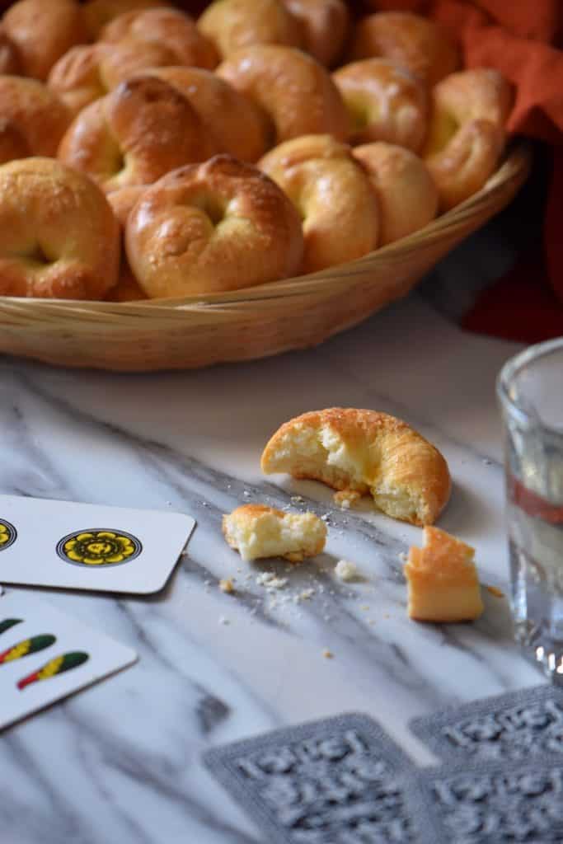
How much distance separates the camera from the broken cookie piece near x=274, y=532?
505 mm.
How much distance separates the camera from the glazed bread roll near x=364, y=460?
536 mm.
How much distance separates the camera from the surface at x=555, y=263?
684 mm.
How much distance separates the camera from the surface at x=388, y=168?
640 mm.
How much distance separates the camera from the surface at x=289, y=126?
676 mm.
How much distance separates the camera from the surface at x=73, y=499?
542 mm.
